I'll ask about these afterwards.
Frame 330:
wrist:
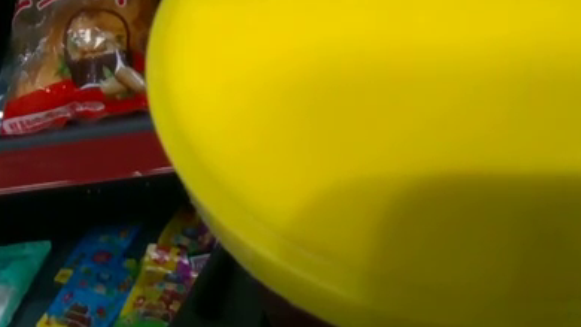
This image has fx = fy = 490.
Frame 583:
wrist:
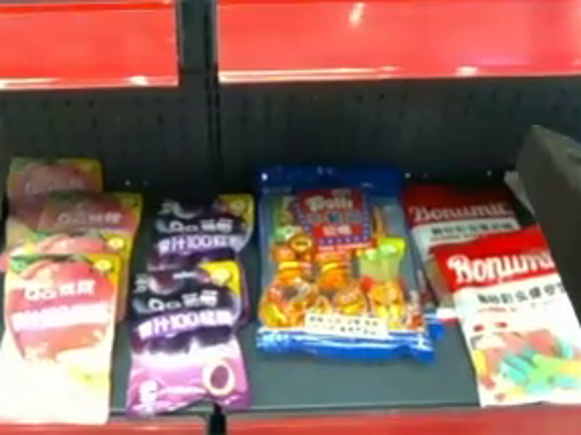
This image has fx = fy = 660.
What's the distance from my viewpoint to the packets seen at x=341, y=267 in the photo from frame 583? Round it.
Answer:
0.67 meters.
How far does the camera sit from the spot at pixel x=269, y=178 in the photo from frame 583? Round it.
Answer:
0.74 meters.
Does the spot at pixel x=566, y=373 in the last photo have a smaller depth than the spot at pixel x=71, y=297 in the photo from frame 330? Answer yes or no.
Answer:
Yes.
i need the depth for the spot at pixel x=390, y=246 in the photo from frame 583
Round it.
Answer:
0.69 meters.
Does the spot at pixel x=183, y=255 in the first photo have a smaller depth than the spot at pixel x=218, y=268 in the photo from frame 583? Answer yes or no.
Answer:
No.
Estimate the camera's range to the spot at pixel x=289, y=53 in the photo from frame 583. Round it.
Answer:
0.30 meters.
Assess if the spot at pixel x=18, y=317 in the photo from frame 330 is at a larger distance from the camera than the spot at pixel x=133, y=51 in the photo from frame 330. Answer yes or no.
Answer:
Yes.
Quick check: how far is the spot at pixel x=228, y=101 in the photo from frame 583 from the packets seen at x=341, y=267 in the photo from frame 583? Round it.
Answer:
0.21 meters.
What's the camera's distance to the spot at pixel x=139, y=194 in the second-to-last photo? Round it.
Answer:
1.01 meters.
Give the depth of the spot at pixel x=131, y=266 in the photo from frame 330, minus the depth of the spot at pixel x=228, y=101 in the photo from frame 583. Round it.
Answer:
0.18 meters.
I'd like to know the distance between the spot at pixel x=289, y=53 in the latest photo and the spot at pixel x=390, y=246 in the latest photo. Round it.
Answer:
0.42 meters.
